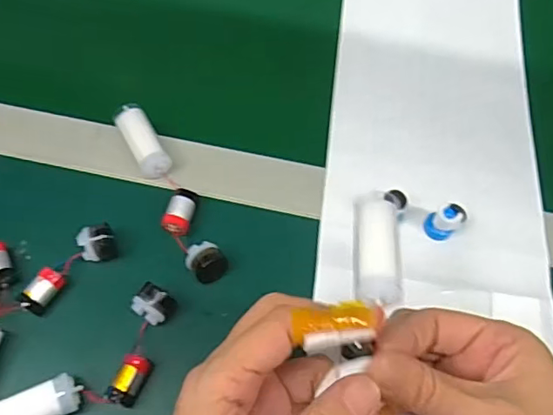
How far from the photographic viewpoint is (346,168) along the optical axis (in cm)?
39.0

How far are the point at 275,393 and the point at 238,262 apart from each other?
110 mm

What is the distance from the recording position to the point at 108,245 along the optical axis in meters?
0.341

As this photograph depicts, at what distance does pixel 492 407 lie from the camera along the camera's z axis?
0.748 feet

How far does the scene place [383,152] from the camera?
40.3 cm

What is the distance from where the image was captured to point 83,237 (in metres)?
0.328

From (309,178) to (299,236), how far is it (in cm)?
4.5

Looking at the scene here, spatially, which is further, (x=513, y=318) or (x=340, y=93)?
(x=340, y=93)

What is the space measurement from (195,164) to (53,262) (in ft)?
0.370

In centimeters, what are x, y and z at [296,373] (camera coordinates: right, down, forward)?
(0.9, 7.9, 26.2)

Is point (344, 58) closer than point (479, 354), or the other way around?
point (479, 354)

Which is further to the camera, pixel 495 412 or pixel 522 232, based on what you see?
pixel 522 232

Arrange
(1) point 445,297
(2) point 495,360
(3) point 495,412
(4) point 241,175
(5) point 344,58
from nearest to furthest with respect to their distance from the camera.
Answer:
1. (3) point 495,412
2. (2) point 495,360
3. (1) point 445,297
4. (4) point 241,175
5. (5) point 344,58

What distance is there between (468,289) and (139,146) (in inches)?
9.15

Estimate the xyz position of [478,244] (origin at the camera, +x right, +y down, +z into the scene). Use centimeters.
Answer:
(13.4, 2.5, 36.9)

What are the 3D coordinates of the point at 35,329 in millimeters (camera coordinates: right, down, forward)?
(-143, 72, 323)

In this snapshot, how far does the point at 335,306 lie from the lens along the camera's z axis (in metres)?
0.244

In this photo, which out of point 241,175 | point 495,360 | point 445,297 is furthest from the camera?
point 241,175

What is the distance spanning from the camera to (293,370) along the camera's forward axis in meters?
0.263

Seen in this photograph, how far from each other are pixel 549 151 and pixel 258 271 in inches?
25.18

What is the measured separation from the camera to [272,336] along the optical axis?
233 mm

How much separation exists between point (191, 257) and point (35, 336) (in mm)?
102

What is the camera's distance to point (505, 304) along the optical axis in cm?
34.6
